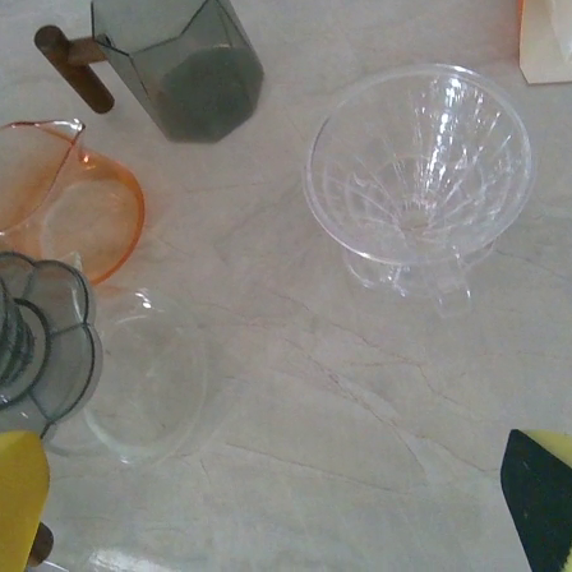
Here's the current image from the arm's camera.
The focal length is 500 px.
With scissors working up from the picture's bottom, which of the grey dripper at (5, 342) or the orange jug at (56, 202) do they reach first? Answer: the grey dripper
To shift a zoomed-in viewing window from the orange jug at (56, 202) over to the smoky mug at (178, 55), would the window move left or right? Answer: right
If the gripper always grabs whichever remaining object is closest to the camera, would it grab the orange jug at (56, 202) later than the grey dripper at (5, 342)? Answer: yes
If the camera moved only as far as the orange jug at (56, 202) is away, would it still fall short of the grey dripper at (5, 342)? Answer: no
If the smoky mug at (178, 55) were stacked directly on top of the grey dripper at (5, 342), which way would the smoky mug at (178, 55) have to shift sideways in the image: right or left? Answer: left
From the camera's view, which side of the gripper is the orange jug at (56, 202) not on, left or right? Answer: right
